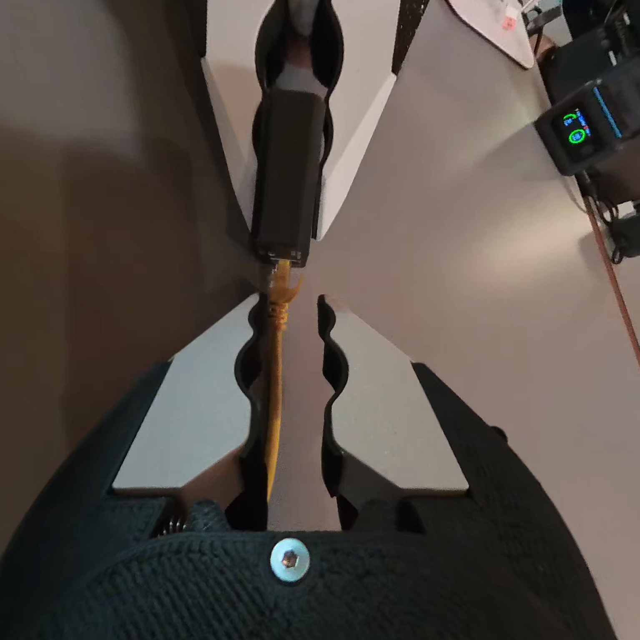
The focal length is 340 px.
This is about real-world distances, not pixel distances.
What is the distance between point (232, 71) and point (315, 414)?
142mm

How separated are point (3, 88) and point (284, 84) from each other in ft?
0.447

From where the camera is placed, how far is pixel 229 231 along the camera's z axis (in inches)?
6.11

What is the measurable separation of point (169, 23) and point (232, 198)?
0.095 metres

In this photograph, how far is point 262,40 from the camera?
12.6 cm

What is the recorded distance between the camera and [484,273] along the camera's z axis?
26.7 centimetres

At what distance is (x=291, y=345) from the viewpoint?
0.519 feet

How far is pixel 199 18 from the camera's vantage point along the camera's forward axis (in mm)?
118

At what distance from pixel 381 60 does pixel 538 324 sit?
0.818ft

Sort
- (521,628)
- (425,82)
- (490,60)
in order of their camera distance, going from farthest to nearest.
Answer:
(490,60)
(425,82)
(521,628)

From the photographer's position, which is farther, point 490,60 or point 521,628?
point 490,60

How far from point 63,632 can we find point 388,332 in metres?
0.175

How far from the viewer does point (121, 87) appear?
143 millimetres

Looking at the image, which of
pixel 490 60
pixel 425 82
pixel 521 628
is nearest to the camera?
pixel 521 628

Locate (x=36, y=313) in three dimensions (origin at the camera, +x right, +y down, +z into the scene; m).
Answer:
(-0.097, -0.002, 0.106)

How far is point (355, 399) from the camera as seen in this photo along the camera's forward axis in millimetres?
84

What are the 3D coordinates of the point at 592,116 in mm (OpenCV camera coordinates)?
(271, -204, 368)

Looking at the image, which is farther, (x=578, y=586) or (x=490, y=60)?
(x=490, y=60)

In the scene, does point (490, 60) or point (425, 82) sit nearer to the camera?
point (425, 82)

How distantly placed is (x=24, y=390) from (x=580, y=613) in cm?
14.2

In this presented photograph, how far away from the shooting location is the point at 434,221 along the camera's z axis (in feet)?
0.815

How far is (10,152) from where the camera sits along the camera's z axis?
0.372 feet

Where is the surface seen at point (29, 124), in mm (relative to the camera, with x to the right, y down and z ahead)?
(-110, -73, 119)
